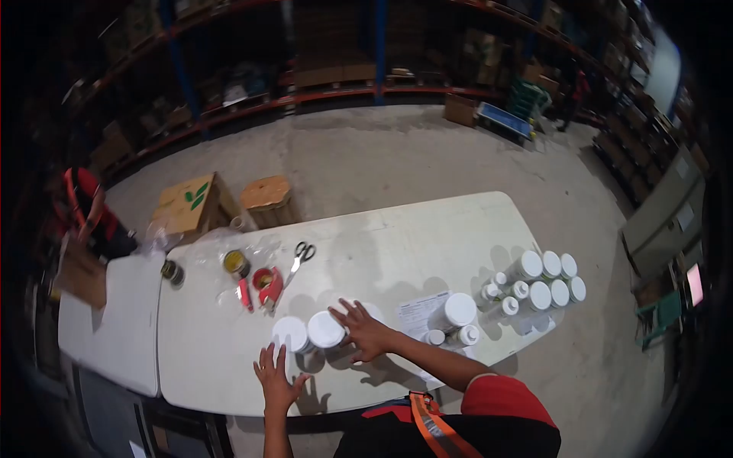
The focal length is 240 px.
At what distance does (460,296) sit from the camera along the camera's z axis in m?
0.61

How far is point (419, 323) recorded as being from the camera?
0.75 metres

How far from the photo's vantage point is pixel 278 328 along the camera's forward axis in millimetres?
560

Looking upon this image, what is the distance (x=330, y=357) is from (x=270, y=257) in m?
0.45

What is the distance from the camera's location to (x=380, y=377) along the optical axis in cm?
63.8

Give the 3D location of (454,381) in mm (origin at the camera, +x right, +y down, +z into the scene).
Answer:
(197, 326, 395)

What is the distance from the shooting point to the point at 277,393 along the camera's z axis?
1.257 ft

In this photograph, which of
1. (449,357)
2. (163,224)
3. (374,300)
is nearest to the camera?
(449,357)

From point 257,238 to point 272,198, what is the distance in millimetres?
512

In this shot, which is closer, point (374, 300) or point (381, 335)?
point (381, 335)

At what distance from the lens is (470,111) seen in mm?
2523

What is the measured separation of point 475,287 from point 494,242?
9.02 inches

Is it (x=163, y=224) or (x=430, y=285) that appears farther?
(x=163, y=224)

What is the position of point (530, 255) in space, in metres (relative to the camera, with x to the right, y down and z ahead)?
(0.578, 0.091, 0.652)

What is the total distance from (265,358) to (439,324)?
519 millimetres

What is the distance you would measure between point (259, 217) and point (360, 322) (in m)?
1.08

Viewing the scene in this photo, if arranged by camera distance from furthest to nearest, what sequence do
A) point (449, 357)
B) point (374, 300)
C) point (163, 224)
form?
1. point (163, 224)
2. point (374, 300)
3. point (449, 357)

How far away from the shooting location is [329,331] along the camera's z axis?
55.7 cm

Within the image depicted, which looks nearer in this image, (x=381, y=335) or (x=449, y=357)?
(x=449, y=357)

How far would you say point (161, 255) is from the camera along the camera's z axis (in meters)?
0.84

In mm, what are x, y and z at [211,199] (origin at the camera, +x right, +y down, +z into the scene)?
(-872, -171, 1153)

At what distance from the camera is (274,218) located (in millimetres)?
1389

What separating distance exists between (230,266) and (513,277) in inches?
40.85
